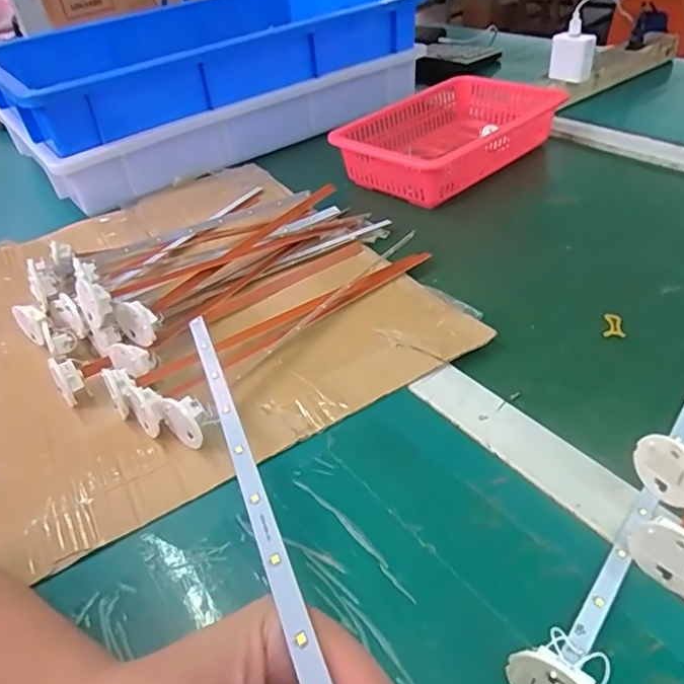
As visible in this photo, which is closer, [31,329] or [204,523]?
[204,523]

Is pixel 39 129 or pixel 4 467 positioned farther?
pixel 39 129

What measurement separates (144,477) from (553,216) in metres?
0.46

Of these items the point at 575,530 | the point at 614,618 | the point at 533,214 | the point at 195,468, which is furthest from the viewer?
the point at 533,214

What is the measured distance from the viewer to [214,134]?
2.386ft

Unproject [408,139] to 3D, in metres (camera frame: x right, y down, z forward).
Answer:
(0.086, -0.262, 0.754)

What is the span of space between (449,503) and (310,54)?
629 mm

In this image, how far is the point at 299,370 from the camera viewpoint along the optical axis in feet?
1.44

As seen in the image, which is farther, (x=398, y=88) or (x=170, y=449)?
(x=398, y=88)

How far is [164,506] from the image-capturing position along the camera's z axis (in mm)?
360

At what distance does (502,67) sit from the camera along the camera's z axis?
1.00m

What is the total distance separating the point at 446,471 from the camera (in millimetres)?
356

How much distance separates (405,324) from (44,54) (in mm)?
830

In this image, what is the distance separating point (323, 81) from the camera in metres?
0.78

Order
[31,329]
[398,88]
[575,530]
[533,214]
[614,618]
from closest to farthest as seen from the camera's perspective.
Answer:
[614,618]
[575,530]
[31,329]
[533,214]
[398,88]

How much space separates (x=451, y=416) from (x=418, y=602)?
0.13 m

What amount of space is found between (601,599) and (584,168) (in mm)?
538

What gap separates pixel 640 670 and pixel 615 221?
16.76 inches

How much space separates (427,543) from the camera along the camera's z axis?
32.2 centimetres

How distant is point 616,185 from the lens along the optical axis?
2.067 feet

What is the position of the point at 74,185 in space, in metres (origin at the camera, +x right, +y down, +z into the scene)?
(-0.317, -0.185, 0.679)

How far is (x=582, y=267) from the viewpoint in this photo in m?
0.52

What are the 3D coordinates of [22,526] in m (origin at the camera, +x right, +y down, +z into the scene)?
(-0.200, 0.116, 0.363)
